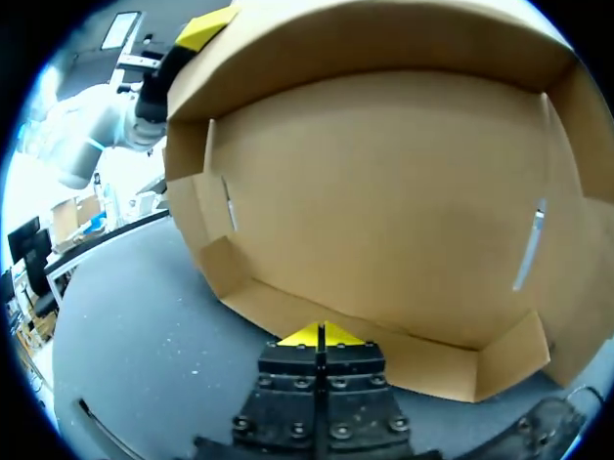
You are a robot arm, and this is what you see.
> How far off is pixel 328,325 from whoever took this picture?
10.0 cm
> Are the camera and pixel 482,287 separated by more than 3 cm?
yes
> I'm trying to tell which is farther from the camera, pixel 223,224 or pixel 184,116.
pixel 223,224
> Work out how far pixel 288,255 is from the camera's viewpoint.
13.2 cm
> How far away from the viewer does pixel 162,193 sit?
180.0 cm
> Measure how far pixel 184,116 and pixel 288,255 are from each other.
11.8 cm
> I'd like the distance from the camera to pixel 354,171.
8.7 cm
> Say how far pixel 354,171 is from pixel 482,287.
8.2 cm
